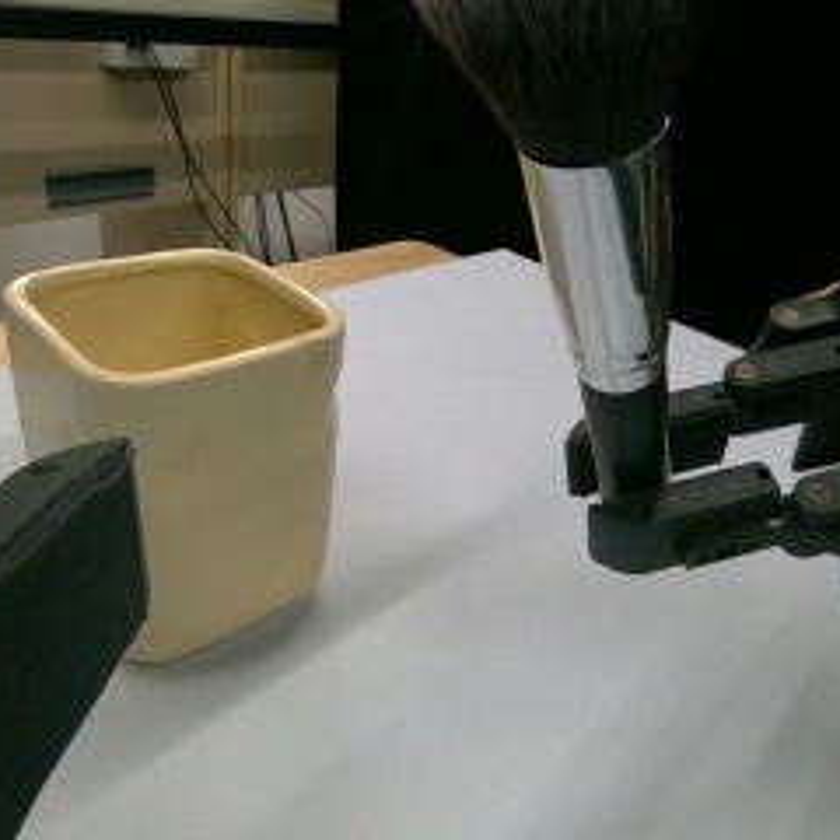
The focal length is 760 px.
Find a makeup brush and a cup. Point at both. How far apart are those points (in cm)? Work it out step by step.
Makeup brush: at (572, 64), depth ≈ 8.5 cm
Cup: at (215, 334), depth ≈ 27.9 cm
Offset in the image plane ≈ 9.3 cm
Depth offset = 27.9 − 8.5 = 19.4 cm
Distance = √(offset in the image plane² + depth offset²) = √(9.3² + 19.4²) = 21.5 cm
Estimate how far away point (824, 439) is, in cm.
20.3
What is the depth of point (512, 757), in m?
0.23
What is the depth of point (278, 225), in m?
2.13
